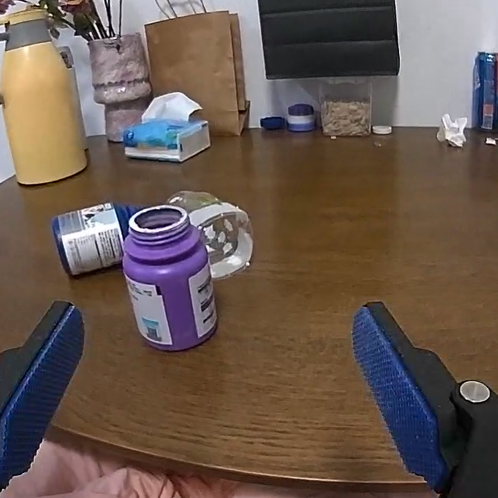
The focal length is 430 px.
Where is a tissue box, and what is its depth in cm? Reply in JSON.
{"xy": [157, 140], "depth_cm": 75.1}
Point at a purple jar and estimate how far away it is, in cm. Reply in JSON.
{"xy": [168, 278], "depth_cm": 28.1}
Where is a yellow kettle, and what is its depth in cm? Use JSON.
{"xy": [37, 92], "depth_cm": 67.1}
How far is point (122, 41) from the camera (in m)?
0.856
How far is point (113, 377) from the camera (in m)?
0.284
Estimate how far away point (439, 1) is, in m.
0.729
